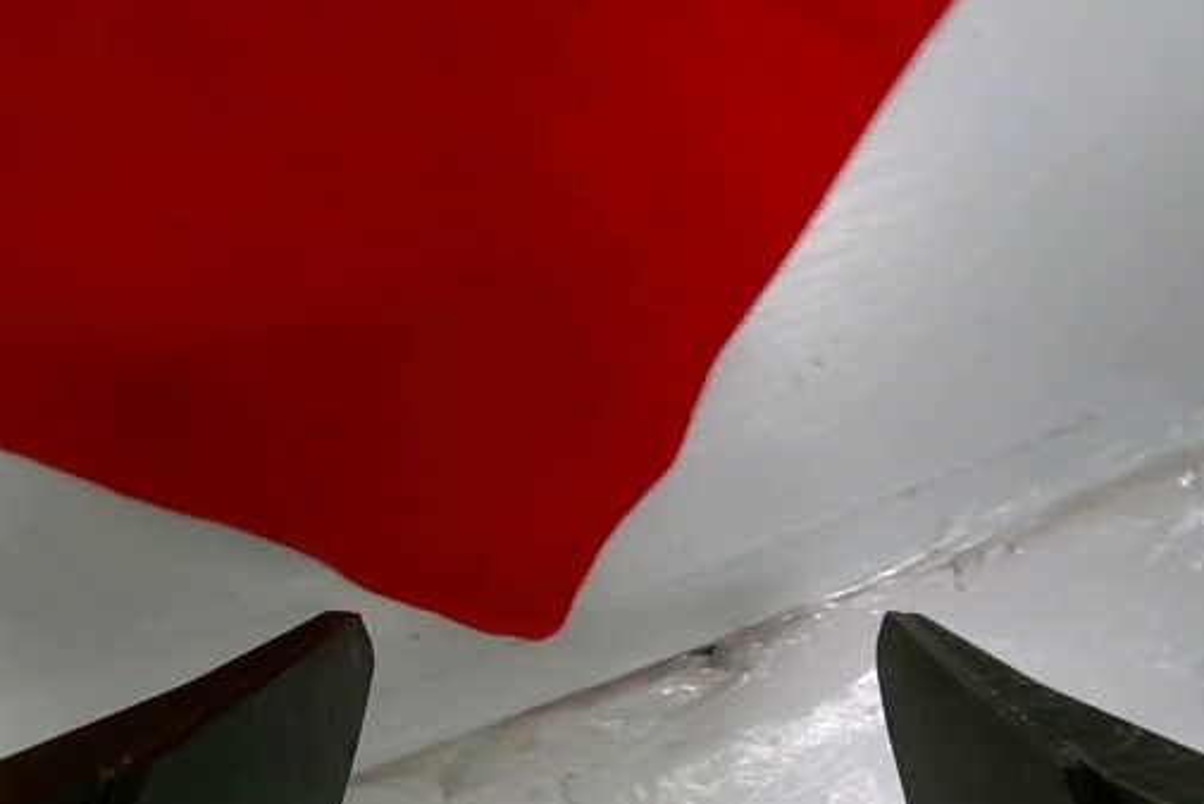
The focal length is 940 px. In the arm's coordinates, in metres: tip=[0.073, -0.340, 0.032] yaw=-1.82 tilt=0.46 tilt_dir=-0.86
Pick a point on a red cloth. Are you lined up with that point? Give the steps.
Red cloth: pixel (358, 254)
Where the gripper would land: (589, 560)
Gap right in the image ≈ -0.031 m
Gap up in the image ≈ 0.057 m
Image right, in the arm's axes = (cos(yaw), sin(yaw)) = (cos(-1.82), sin(-1.82)) = (-0.247, -0.969)
Image up, in the arm's axes = (-sin(yaw), cos(yaw)) = (0.969, -0.247)
Move = gap right × image right + gap up × image up = -0.031 × (-0.247, -0.969) + 0.057 × (0.969, -0.247) = (0.063, 0.016) m
New position = tip + move = (0.073, -0.340) + (0.063, 0.016) = (0.136, -0.324) m
Distance to move = √(0.063² + 0.016²) = 0.065 m
Lined up (within 0.02 m)? 0.065 ≥ 0.02, so no
